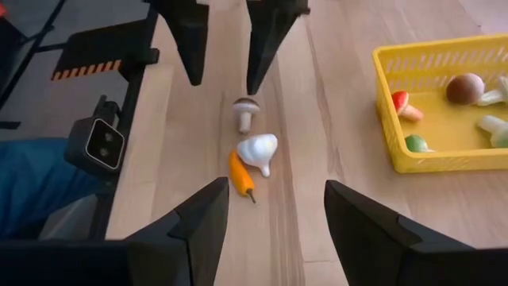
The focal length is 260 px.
For the red-capped mushroom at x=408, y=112 to come late in a sideways sweep across the picture, which side should the sweep start on, left or right? Answer: Left.
Was the camera aimed too far left to have the red-capped mushroom centred? Answer: Yes.
Imagine arms parked at each side of the frame. Which arm, right or left, would need to stretch less to reach the yellow basket at x=417, y=67? Answer: Right.
